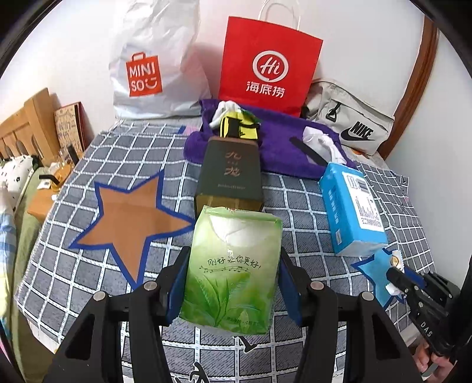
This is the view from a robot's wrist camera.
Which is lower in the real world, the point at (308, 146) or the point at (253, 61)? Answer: The point at (308, 146)
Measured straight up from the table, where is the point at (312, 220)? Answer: 0.0 centimetres
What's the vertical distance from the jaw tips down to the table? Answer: 8.9 centimetres
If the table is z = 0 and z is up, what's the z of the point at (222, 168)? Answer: 6.0 centimetres
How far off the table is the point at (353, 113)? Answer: 11.1 centimetres
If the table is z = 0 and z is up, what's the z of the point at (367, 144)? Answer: 3.9 centimetres
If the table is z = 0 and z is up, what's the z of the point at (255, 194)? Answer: 6.0 centimetres
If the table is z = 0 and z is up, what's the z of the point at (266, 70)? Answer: 14.1 centimetres
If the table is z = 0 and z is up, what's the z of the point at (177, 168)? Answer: 0.0 centimetres
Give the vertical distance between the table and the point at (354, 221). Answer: 5.5 centimetres
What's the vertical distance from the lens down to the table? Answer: 21.4 centimetres
